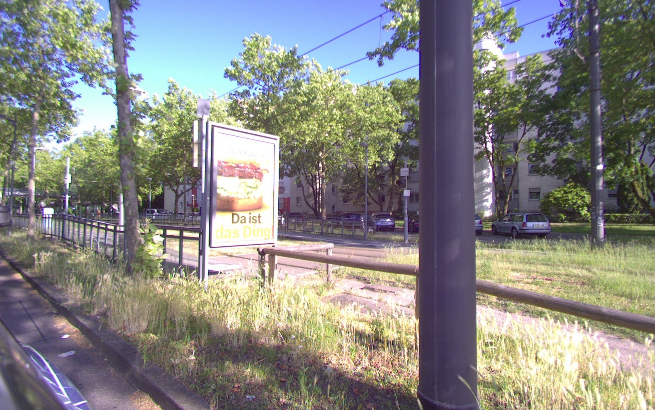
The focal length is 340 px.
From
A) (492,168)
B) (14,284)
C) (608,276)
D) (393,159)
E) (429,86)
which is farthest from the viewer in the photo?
(492,168)

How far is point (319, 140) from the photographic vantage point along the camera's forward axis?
29.2 metres

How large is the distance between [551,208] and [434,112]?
139 ft

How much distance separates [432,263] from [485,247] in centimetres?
583

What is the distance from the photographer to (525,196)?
38344mm

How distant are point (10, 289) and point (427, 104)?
8285 mm

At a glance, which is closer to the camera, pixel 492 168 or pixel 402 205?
pixel 492 168

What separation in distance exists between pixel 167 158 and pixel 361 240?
97.0 feet

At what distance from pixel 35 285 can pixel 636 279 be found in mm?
10774

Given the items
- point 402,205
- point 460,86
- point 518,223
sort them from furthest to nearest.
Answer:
point 402,205 → point 518,223 → point 460,86

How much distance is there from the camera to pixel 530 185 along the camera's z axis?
125 ft

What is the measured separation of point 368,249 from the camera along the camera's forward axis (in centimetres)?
1278

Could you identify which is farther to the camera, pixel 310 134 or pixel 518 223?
pixel 310 134

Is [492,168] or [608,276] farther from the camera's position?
[492,168]

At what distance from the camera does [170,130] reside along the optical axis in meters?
28.7

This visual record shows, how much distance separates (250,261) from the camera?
376 inches

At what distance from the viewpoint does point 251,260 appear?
9857 mm

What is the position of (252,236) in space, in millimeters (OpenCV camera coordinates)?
(-1206, 548, 5860)

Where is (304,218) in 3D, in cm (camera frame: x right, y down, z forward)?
(-100, 81, 1937)

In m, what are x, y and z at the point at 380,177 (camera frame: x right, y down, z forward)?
(8.00, -3.51, 46.81)

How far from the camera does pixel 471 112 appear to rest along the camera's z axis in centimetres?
194

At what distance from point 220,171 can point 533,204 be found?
41.0 m

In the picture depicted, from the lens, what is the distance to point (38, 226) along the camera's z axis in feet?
51.2
